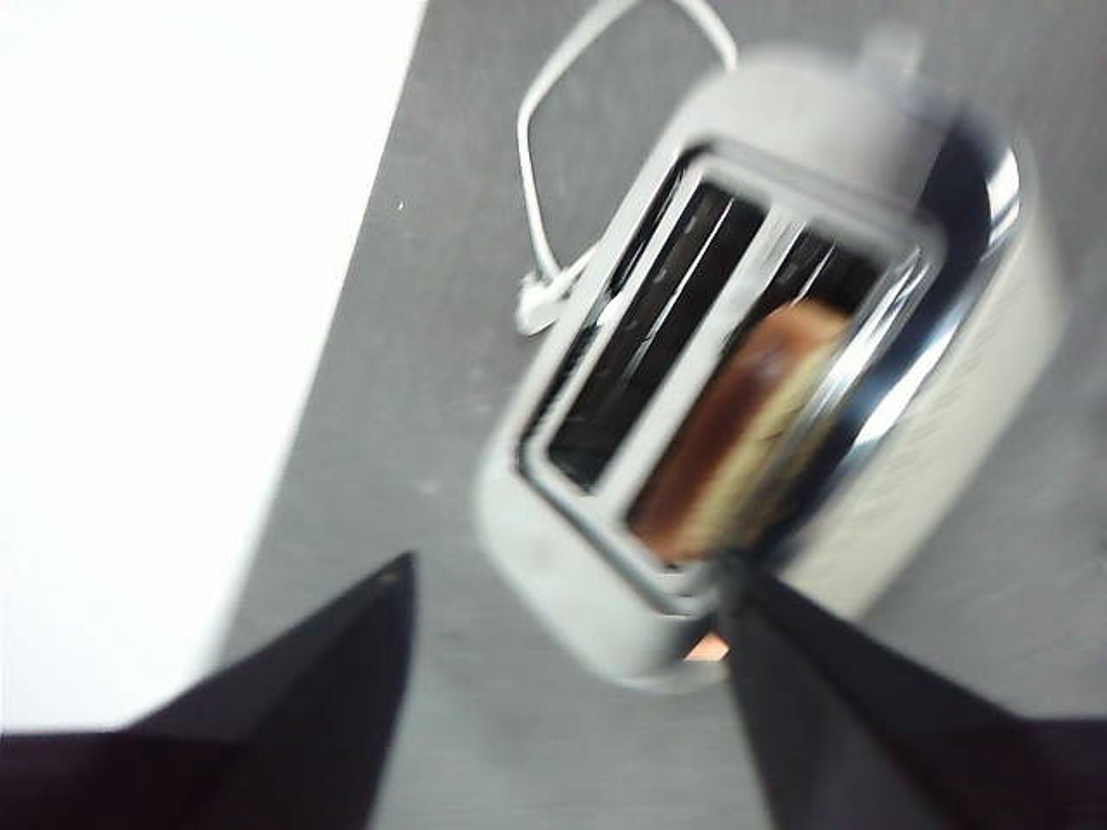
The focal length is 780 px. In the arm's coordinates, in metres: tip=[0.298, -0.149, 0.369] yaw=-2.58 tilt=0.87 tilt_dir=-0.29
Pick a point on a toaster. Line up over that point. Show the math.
Toaster: at (831, 130)
Going straight down, the gripper lands at: (998, 604)
Error right in the image ~ 0.002 m
Error up in the image ~ 0.171 m
Image right, in the arm's axes = (cos(yaw), sin(yaw)) = (cos(-2.58), sin(-2.58)) = (-0.846, -0.533)
Image up, in the arm's axes = (-sin(yaw), cos(yaw)) = (0.533, -0.846)
Move = error right * image right + error up * image up = 0.002 * (-0.846, -0.533) + 0.171 * (0.533, -0.846) = (0.089, -0.146) m
New position = tip + move = (0.298, -0.149) + (0.089, -0.146) = (0.387, -0.295) m
Length of the move = sqrt(0.089**2 + (-0.146)**2) = 0.171 m
Lined up to begin with (within 0.02 m)? 0.171 >= 0.02, so no
